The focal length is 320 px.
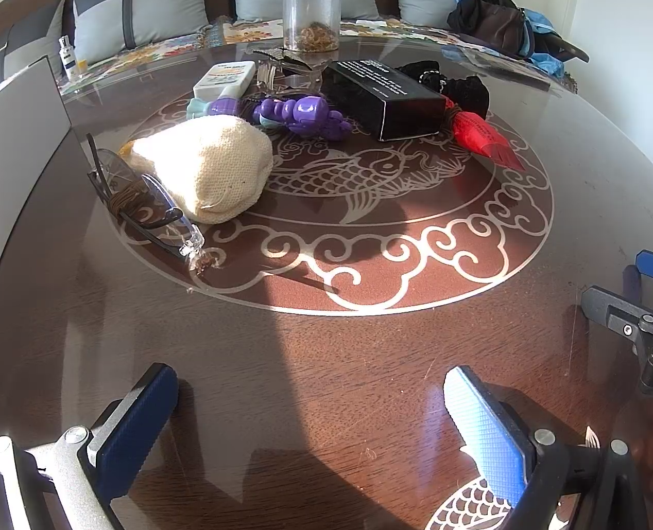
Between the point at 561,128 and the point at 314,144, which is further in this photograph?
the point at 561,128

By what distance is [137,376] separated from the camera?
4.19 inches

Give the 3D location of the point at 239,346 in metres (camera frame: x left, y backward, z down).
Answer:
(0.034, -0.119, 0.032)

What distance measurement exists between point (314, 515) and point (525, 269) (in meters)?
0.155

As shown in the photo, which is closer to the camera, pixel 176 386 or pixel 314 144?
pixel 176 386

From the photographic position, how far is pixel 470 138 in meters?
0.192

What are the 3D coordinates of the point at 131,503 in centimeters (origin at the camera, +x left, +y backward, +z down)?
(7.1, -7.5, 8.8)

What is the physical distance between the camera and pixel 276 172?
0.610ft

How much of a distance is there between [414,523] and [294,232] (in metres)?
0.138

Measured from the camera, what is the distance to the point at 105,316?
0.398 feet

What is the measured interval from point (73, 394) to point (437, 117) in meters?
0.279

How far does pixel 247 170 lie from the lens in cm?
14.4

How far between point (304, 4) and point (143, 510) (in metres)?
0.508

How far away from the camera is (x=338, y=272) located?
0.142 meters

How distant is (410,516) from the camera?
3.20 inches

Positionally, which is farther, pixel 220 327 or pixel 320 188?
pixel 320 188

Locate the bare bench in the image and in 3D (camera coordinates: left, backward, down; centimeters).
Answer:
[318,358], at (0.3, -11.8, 3.6)

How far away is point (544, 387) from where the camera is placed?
11.0 cm
